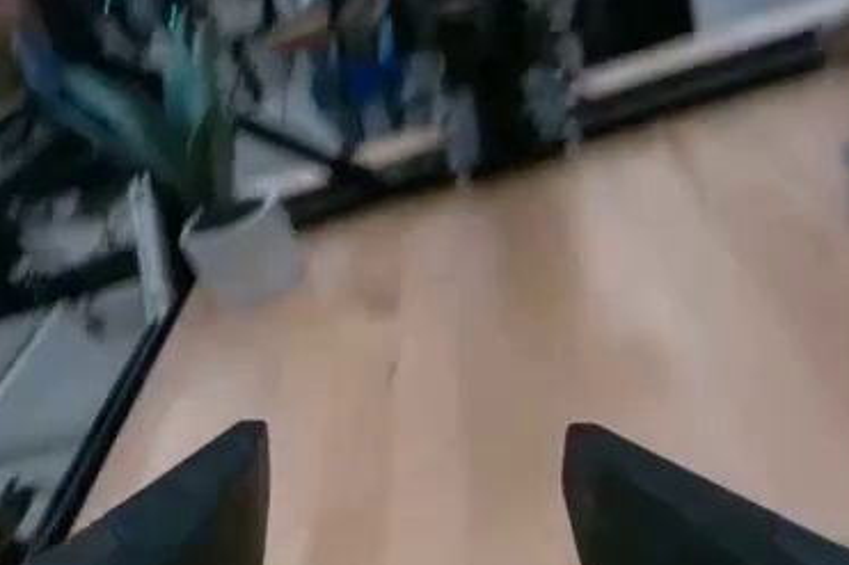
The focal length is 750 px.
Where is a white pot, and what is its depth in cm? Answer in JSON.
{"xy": [243, 255], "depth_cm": 66.1}
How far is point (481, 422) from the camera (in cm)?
44.8
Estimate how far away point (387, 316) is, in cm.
58.8
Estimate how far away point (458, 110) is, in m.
0.72
